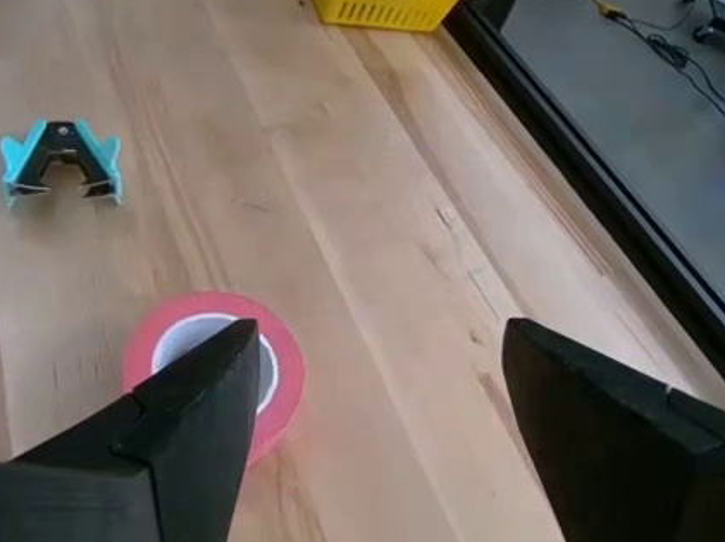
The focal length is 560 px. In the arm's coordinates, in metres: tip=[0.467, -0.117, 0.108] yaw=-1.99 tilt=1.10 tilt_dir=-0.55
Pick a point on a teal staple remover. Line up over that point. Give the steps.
Teal staple remover: pixel (62, 164)
Spot straight below the gripper: (289, 509)
Offset right in the picture ≈ -0.113 m
Offset up in the picture ≈ 0.131 m
Picture right, in the arm's axes = (cos(yaw), sin(yaw)) = (cos(-1.99), sin(-1.99)) = (-0.407, -0.913)
Picture up, in the arm's axes = (-sin(yaw), cos(yaw)) = (0.913, -0.407)
Move = offset right × picture right + offset up × picture up = -0.113 × (-0.407, -0.913) + 0.131 × (0.913, -0.407) = (0.166, 0.050) m
Goal = tip + move = (0.467, -0.117) + (0.166, 0.050) = (0.633, -0.067) m
Distance to move = √(0.166² + 0.050²) = 0.173 m
Lined up before the move (within 0.02 m)? 0.173 ≥ 0.02, so no
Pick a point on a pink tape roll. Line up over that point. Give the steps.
Pink tape roll: pixel (274, 327)
Spot straight below the gripper: (289, 509)
Offset right in the picture ≈ -0.013 m
Offset up in the picture ≈ 0.058 m
Picture right, in the arm's axes = (cos(yaw), sin(yaw)) = (cos(-1.99), sin(-1.99)) = (-0.407, -0.913)
Picture up, in the arm's axes = (-sin(yaw), cos(yaw)) = (0.913, -0.407)
Move = offset right × picture right + offset up × picture up = -0.013 × (-0.407, -0.913) + 0.058 × (0.913, -0.407) = (0.058, -0.012) m
Goal = tip + move = (0.467, -0.117) + (0.058, -0.012) = (0.525, -0.129) m
Distance to move = √(0.058² + (-0.012)²) = 0.059 m
Lined up before the move (within 0.02 m)? 0.059 ≥ 0.02, so no
